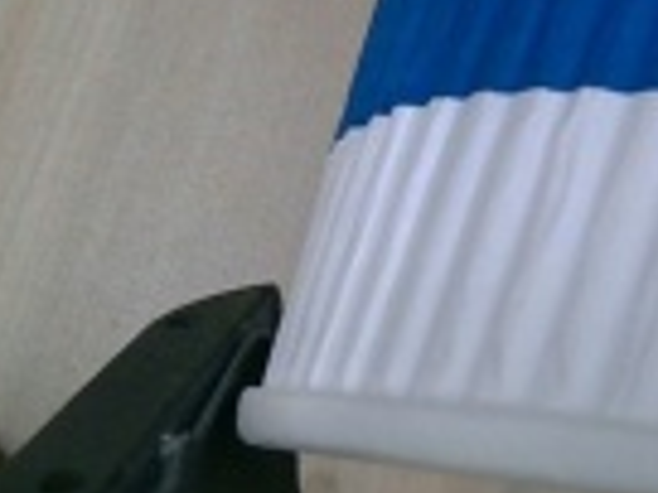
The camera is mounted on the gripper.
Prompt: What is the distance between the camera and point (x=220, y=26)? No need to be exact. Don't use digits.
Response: twenty centimetres

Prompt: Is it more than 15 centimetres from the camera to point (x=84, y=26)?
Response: yes

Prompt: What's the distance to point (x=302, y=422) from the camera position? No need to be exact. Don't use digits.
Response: six centimetres

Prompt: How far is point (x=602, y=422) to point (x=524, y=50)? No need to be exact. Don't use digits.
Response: two centimetres

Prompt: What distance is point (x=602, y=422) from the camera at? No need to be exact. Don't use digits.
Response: five centimetres

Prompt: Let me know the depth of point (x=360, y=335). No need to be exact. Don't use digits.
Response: six centimetres

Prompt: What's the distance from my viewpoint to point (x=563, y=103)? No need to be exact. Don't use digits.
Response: six centimetres

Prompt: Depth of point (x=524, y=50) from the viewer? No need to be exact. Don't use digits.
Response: six centimetres

